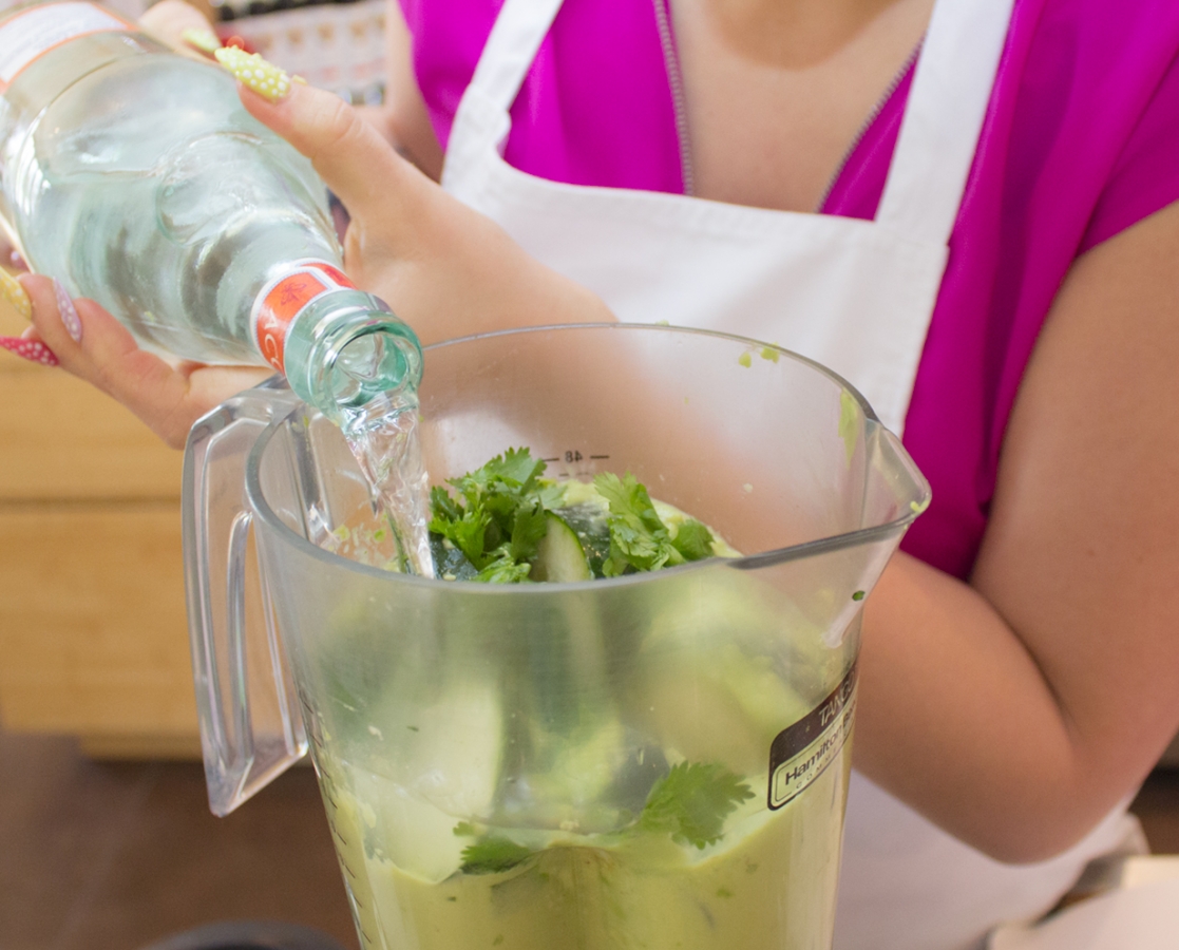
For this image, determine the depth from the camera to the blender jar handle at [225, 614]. 40.7 centimetres
